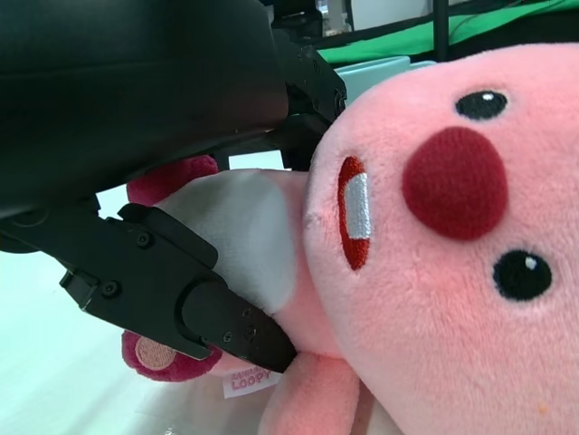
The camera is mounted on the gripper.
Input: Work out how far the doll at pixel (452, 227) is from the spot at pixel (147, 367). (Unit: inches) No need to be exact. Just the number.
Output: 4
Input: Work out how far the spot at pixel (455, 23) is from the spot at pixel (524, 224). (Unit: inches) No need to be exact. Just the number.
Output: 30
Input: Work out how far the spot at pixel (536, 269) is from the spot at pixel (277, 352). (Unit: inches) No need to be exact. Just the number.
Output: 3
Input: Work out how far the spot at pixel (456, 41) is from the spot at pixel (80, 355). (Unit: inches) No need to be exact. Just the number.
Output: 31
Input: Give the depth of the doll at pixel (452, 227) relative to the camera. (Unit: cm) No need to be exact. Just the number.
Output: 7
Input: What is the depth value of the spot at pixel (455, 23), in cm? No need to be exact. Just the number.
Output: 68
